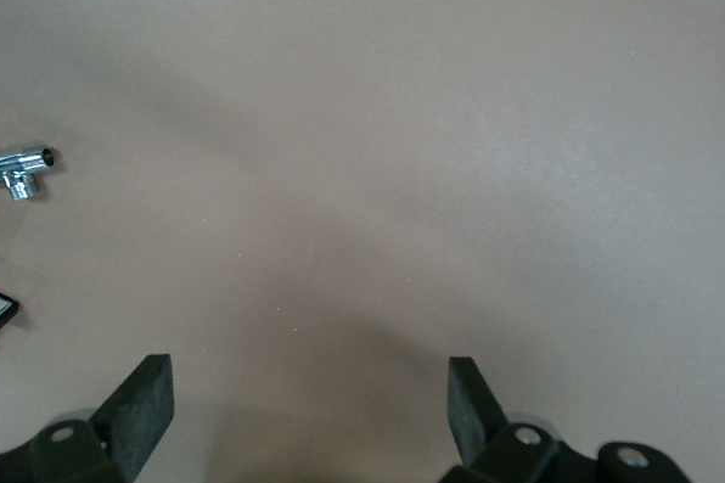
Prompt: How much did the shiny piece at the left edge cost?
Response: Can't tell from the photo.

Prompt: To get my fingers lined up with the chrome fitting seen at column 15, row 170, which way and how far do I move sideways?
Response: left: 23.9 cm

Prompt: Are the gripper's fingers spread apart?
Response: Yes, they're apart.

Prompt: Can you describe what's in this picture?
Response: Two black gripper fingers reach over a mostly bare, greyish-beige surface, with a shiny chrome fitting and a small dark-edged object partly in view at the left.

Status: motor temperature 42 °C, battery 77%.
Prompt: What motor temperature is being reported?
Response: 42 °C

